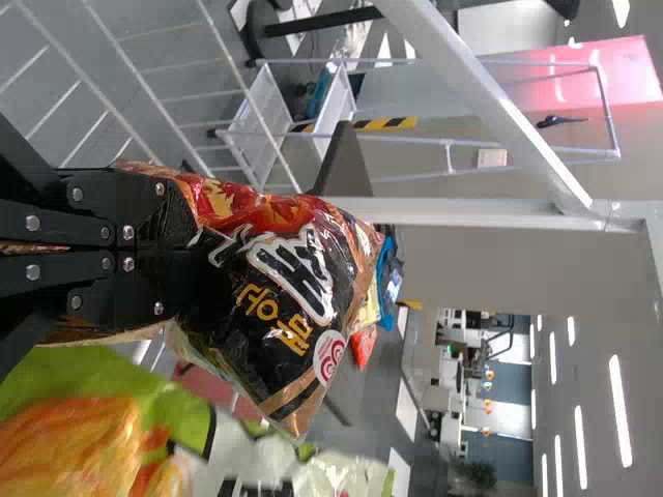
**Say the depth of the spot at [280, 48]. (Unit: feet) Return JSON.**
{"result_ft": 7}

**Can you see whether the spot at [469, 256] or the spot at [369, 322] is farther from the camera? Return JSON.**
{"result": "spot at [469, 256]"}

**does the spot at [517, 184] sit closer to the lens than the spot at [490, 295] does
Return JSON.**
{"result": true}

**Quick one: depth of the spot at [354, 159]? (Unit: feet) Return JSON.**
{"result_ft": 4}

